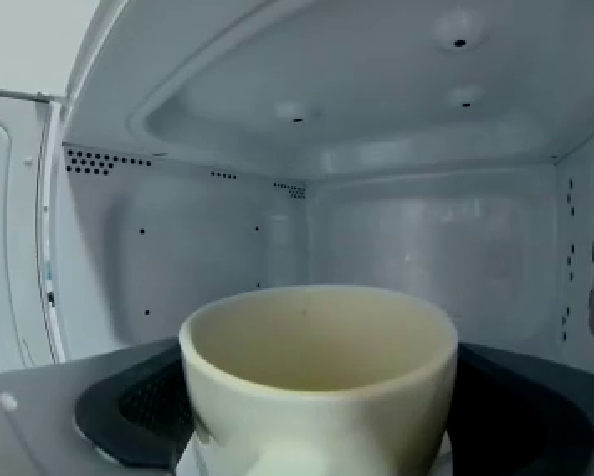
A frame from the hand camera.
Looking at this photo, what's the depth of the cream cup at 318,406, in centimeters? I'd estimate 4.5 centimeters.
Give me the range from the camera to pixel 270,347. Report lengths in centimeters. I'd say 10.0 centimeters.
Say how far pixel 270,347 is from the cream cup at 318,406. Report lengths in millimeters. roughly 58 millimeters
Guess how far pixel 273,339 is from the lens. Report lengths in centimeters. Roughly 10.0 centimeters.
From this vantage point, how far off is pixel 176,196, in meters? It's roughly 0.203 meters from the lens.
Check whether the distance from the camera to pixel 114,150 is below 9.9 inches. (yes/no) yes
